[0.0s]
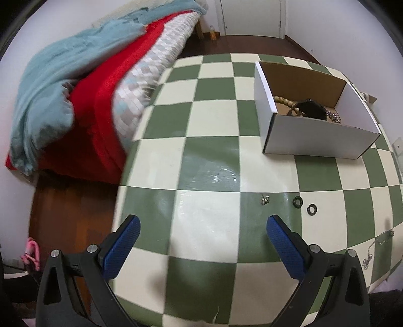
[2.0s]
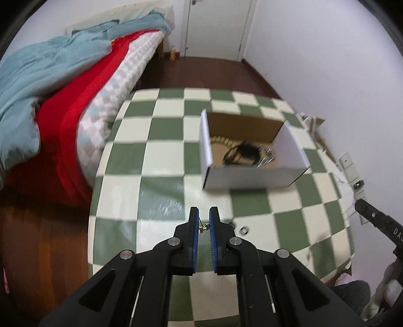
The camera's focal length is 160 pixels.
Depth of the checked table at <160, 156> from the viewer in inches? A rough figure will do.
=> 11
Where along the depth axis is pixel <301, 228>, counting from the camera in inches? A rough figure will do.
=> 9
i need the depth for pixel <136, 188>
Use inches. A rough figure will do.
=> 9
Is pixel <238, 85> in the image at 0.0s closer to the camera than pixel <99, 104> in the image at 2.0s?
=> yes
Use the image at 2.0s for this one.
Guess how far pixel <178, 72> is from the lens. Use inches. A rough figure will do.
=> 56
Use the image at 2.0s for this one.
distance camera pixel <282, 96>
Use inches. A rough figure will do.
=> 48
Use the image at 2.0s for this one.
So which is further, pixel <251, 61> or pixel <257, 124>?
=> pixel <251, 61>
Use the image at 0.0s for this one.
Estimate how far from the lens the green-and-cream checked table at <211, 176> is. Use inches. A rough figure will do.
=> 7
